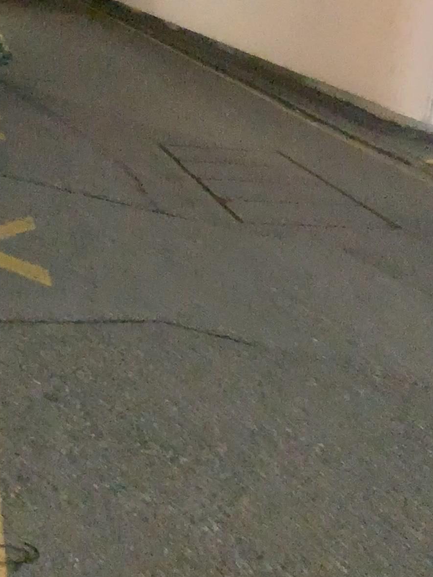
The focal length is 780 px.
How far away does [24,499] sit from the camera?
2150mm

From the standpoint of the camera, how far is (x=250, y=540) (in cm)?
214

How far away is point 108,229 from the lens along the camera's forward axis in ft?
14.5

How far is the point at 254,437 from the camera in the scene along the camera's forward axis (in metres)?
2.65

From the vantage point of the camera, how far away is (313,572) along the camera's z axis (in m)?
2.05

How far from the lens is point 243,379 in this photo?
9.95ft

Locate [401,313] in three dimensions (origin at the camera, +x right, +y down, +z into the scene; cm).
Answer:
(93, 13, 395)

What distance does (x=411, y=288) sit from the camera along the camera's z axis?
4.33 m

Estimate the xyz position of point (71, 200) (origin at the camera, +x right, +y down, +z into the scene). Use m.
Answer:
(-0.90, -0.55, 4.83)

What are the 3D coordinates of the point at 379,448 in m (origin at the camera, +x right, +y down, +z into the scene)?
(0.57, 0.56, 2.71)

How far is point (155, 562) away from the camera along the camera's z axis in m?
2.00

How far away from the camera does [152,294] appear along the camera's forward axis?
12.0ft

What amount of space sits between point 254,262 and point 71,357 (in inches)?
62.3
